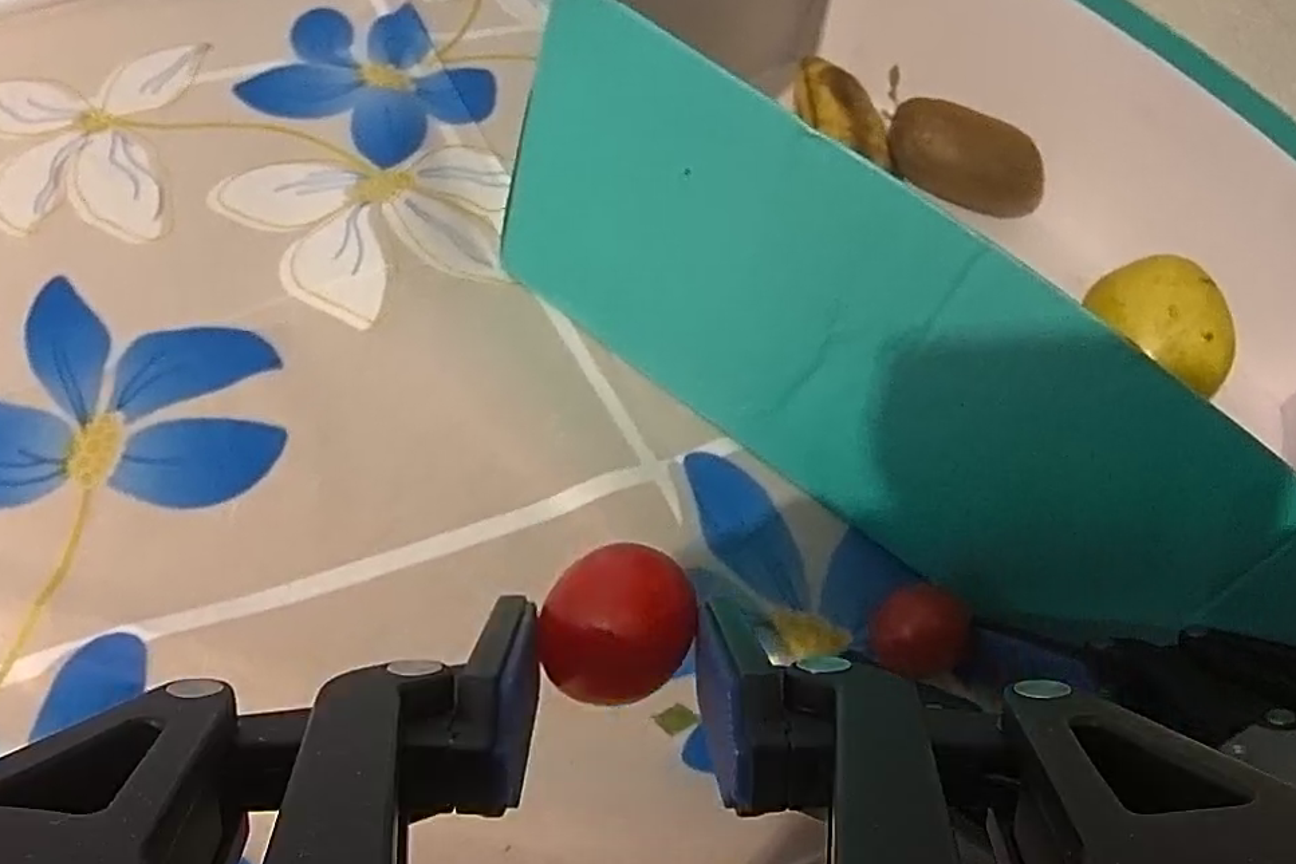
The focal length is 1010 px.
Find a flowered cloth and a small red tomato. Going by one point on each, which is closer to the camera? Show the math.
Flowered cloth: at (52, 334), depth ≈ 27.2 cm
Small red tomato: at (618, 618), depth ≈ 13.3 cm
Depths: 13.3 < 27.2
Closer: small red tomato
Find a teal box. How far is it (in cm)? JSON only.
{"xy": [901, 351], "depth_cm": 24.3}
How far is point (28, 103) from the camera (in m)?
0.33
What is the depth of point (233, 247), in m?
0.31
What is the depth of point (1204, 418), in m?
0.20
